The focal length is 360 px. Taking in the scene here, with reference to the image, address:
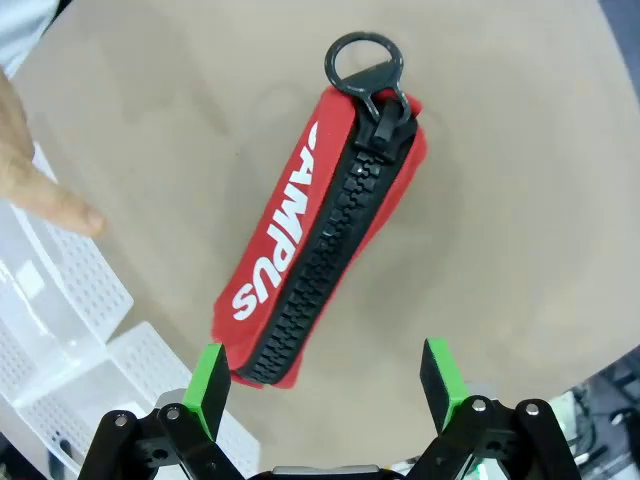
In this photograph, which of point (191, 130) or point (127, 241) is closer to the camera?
point (191, 130)

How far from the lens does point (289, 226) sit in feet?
0.791

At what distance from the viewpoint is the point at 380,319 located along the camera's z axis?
0.987 ft

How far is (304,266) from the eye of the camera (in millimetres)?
179

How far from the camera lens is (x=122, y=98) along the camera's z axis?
0.252 m

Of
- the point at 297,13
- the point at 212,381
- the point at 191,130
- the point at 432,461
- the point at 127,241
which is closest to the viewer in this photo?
the point at 432,461

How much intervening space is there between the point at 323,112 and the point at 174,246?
185 millimetres

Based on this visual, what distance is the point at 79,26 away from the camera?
228mm

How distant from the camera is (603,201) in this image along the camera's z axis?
243mm

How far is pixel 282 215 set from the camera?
24.7 centimetres

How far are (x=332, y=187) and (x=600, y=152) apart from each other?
0.784 ft

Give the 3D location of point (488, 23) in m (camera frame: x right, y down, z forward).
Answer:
(0.122, -0.162, 0.208)

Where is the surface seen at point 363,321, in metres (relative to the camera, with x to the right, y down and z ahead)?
(0.037, 0.063, 0.304)

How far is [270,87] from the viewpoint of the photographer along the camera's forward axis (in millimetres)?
242

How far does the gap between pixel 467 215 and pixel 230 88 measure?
20.2cm

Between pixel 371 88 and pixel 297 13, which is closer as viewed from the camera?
pixel 371 88

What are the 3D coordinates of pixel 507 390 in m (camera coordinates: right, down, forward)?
(0.193, 0.148, 0.320)

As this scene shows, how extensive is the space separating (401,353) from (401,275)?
0.079 m

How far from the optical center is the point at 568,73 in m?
0.212

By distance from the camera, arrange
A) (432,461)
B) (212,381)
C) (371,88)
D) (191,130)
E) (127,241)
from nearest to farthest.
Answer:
(432,461), (212,381), (371,88), (191,130), (127,241)

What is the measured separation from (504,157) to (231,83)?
0.210 meters

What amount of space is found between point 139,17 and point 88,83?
7.4 cm

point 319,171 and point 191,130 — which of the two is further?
point 191,130
